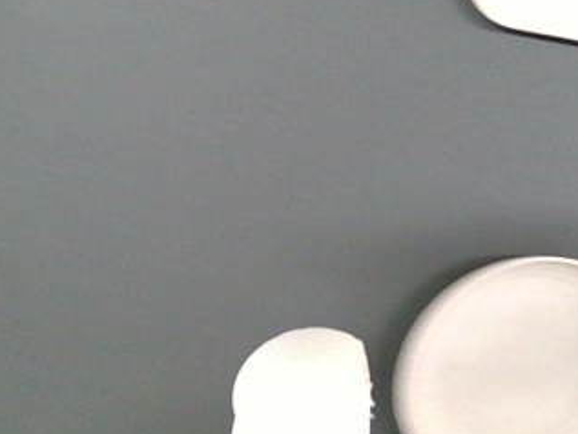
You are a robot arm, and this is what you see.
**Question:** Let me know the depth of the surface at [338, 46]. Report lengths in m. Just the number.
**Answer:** 0.470

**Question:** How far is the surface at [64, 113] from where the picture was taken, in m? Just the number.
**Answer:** 0.479

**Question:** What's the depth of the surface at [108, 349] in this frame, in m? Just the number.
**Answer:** 0.517

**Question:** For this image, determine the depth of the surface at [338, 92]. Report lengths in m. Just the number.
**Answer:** 0.477

